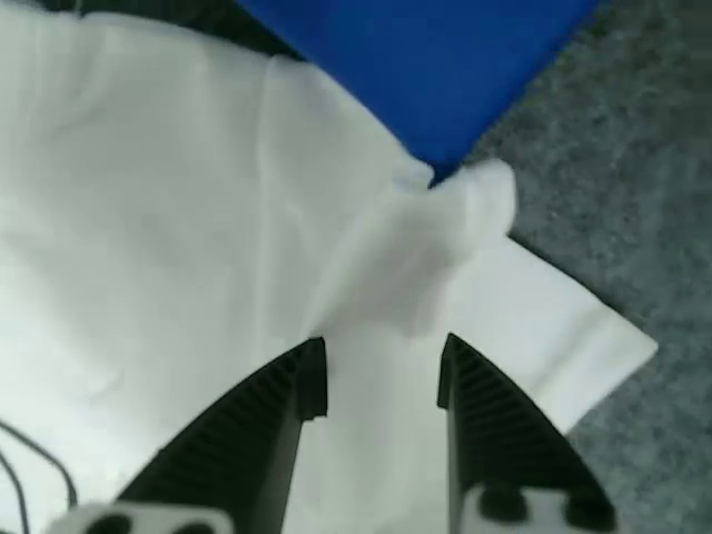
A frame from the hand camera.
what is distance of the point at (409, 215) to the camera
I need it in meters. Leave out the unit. 0.125
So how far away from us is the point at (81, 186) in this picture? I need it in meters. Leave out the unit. 0.136
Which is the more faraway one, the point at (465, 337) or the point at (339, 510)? point at (339, 510)
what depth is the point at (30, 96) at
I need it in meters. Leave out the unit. 0.129
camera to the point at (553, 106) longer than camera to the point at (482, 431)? Yes.
